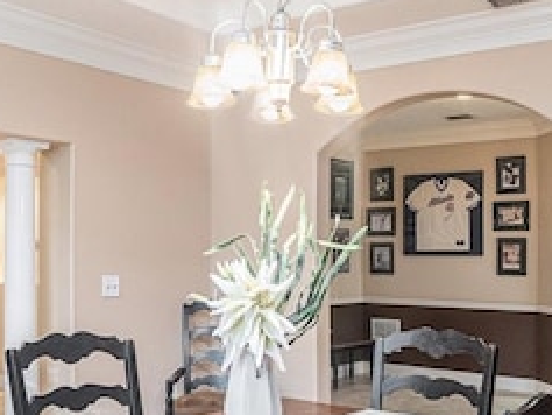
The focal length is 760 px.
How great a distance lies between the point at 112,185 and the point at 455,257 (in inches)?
178

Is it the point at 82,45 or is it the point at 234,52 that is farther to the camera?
the point at 82,45

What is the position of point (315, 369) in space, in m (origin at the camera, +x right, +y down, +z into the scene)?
(0.23, 0.96, 4.41)

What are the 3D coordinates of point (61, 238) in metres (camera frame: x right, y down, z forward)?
(-1.15, 0.18, 4.06)

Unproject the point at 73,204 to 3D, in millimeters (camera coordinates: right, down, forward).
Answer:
(-1088, -11, 4055)

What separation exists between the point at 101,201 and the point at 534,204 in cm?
462

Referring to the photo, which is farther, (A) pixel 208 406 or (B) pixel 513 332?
(B) pixel 513 332

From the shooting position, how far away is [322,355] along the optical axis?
4476mm

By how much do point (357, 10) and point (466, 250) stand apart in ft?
14.5

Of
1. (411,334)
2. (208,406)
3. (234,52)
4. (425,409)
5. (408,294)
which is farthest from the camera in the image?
(408,294)

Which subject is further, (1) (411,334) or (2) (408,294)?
(2) (408,294)

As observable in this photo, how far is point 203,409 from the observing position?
366cm

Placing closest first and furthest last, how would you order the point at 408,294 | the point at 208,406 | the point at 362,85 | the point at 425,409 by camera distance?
the point at 208,406, the point at 362,85, the point at 425,409, the point at 408,294

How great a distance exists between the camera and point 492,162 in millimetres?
7555

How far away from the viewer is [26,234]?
399cm

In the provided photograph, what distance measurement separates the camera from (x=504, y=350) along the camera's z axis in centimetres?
744

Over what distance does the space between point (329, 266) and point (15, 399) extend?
1203 mm

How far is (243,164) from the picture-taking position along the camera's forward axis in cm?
473

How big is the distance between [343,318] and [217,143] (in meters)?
3.68

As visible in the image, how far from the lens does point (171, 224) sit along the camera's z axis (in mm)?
4556

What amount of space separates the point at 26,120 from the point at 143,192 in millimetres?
827

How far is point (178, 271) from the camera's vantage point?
15.0ft

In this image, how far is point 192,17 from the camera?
4102mm
